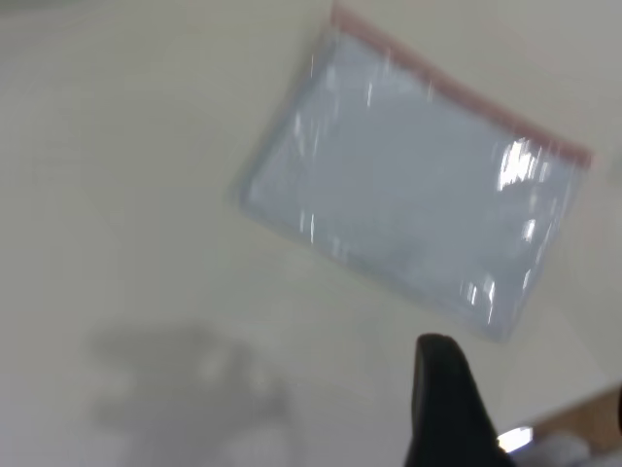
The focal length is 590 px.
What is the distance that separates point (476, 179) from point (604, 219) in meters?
0.152

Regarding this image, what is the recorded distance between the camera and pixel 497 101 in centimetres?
65.7

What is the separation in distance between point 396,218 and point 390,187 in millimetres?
33

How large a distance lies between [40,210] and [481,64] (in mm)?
480

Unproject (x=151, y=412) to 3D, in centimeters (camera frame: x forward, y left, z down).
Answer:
(53.9, 15.0, 15.4)

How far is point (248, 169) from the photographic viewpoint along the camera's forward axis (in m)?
0.595

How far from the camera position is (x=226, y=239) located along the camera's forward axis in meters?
0.579

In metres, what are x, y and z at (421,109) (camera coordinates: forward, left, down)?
(0.642, -0.111, -0.141)

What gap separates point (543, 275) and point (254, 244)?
0.309 meters

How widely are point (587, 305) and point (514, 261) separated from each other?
9.4cm

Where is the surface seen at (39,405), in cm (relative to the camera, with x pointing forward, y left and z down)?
(52.3, 24.2, 14.3)

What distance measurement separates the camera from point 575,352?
0.629 meters

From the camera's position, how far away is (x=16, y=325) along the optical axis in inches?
20.85

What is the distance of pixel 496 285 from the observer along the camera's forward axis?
2.048 ft

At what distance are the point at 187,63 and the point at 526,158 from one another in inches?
14.67

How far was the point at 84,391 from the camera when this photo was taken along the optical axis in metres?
0.531

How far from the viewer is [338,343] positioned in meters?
0.583

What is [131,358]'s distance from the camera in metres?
0.544
